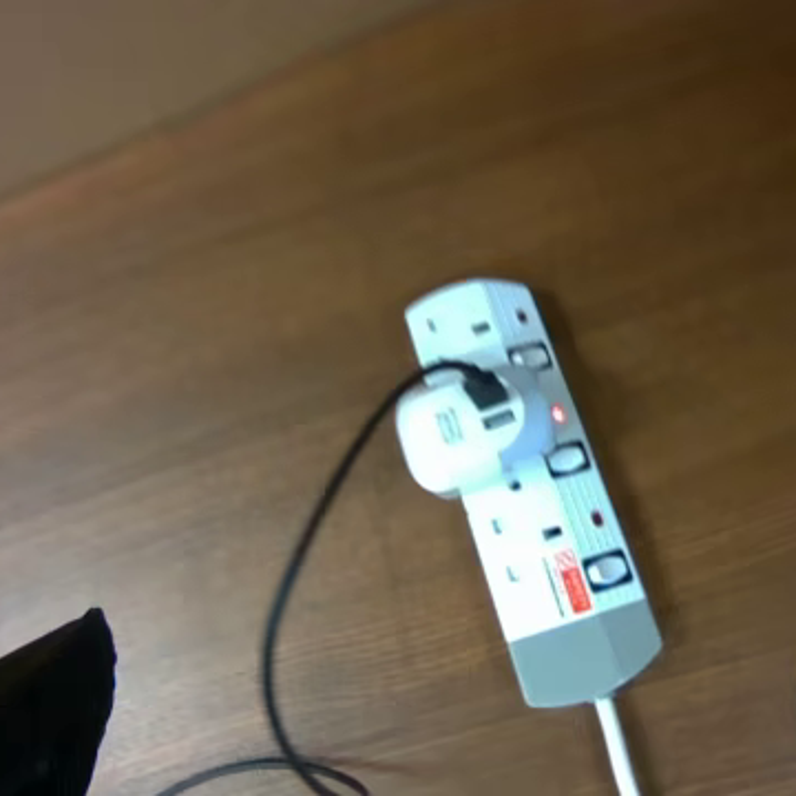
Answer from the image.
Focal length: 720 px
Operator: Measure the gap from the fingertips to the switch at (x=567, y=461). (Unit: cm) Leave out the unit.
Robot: 24.7
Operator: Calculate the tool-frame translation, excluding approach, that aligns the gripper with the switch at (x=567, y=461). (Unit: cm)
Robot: 4.9 to the right, 9.6 down
